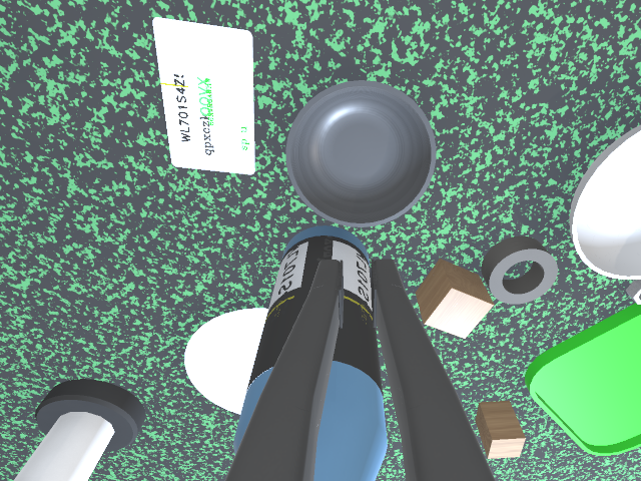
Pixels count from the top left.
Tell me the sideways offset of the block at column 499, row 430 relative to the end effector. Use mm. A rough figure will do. 139 right
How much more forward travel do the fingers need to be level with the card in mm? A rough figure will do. 111
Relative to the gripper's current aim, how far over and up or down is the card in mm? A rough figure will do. 89 left, then 60 up
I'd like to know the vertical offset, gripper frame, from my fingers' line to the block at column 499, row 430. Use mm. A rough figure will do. 248 down
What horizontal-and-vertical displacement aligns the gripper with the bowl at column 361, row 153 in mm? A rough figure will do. 3 right, then 23 up
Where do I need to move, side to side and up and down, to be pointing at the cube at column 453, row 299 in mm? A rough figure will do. 69 right, then 75 down
